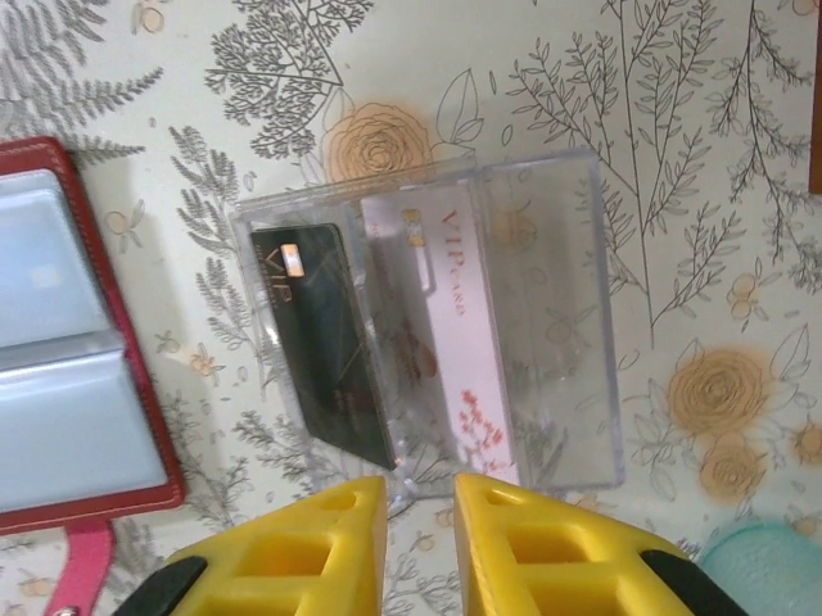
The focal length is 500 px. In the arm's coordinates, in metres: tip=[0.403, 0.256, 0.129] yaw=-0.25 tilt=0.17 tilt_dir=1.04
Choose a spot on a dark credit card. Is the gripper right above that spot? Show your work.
Dark credit card: at (328, 347)
Where the gripper would land: (406, 350)
Error right in the image ≈ -0.027 m
Error up in the image ≈ 0.001 m
Image right, in the arm's axes = (cos(yaw), sin(yaw)) = (cos(-0.25), sin(-0.25)) = (0.969, -0.247)
Image up, in the arm's axes = (-sin(yaw), cos(yaw)) = (0.247, 0.969)
Move = error right × image right + error up × image up = -0.027 × (0.969, -0.247) + 0.001 × (0.247, 0.969) = (-0.026, 0.008) m
New position = tip + move = (0.403, 0.256) + (-0.026, 0.008) = (0.377, 0.264) m
Length of the move = √((-0.026)² + 0.008²) = 0.027 m
Lined up (within 0.02 m)? 0.027 ≥ 0.02, so no
